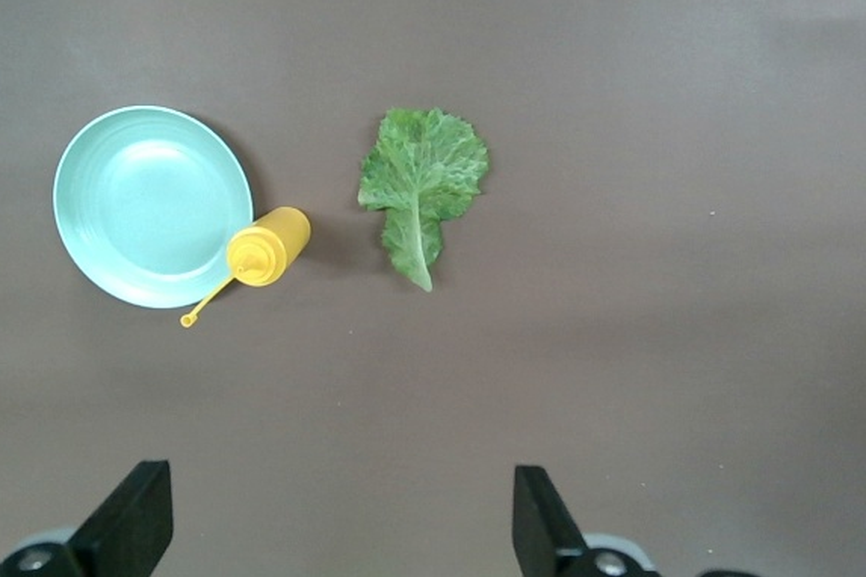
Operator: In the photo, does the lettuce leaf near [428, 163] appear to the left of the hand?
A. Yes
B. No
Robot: B
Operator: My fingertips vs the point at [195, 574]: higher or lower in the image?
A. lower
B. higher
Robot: B
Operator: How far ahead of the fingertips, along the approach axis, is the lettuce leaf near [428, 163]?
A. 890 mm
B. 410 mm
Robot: B
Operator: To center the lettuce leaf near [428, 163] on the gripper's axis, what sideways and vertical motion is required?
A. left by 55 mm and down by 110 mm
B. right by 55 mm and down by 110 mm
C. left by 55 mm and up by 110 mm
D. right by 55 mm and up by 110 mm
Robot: D
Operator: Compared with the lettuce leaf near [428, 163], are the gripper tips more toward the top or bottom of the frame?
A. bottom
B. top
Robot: A
